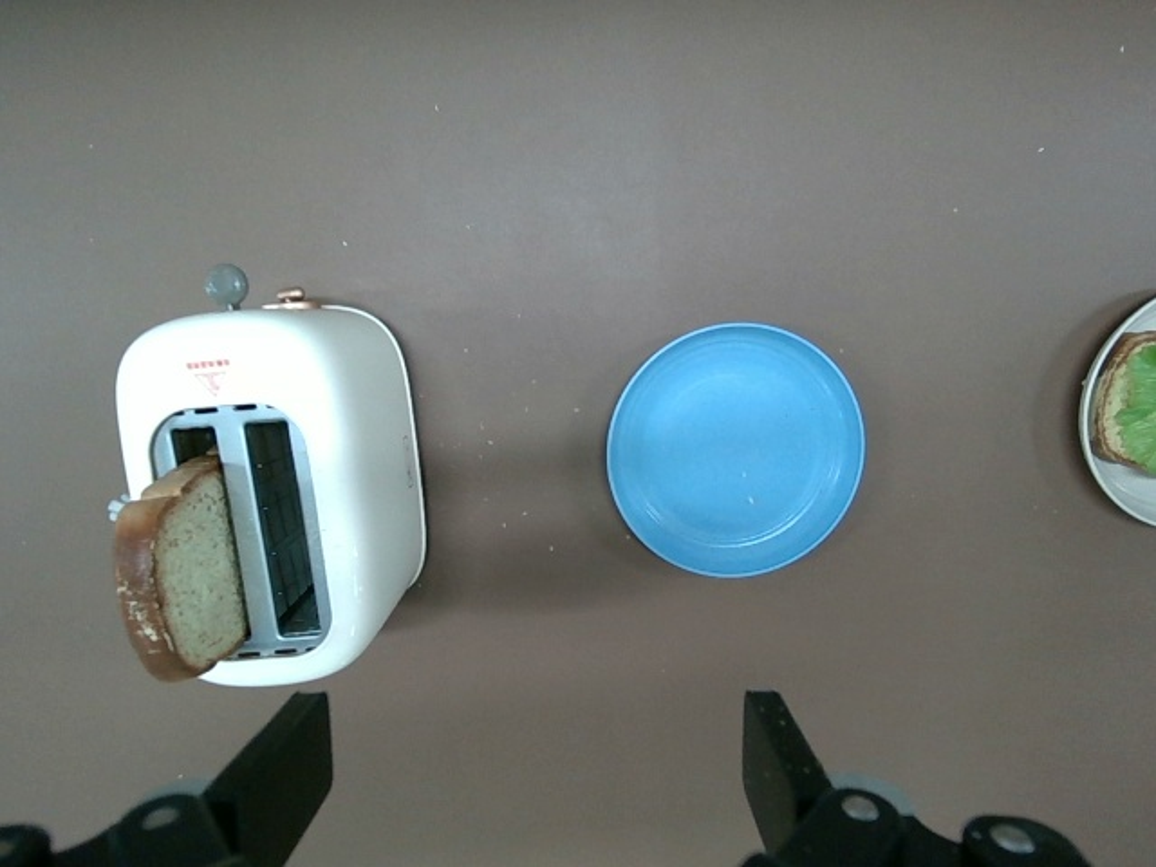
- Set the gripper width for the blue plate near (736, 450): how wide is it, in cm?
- 20.1 cm.
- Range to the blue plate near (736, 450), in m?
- 0.553 m.
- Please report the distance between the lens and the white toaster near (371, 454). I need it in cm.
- 43.4 cm.
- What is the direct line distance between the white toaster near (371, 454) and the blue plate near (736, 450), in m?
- 0.279 m.
